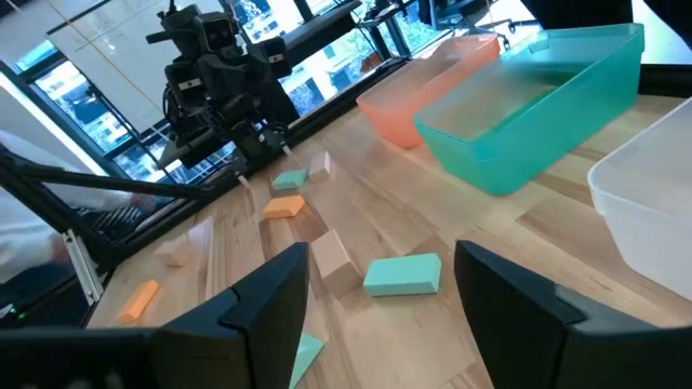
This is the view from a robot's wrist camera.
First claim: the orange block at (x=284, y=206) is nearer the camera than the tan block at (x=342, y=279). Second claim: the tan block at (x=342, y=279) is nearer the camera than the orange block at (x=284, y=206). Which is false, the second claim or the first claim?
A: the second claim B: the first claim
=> B
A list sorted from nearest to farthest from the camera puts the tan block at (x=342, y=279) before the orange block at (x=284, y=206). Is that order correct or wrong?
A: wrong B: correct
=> B
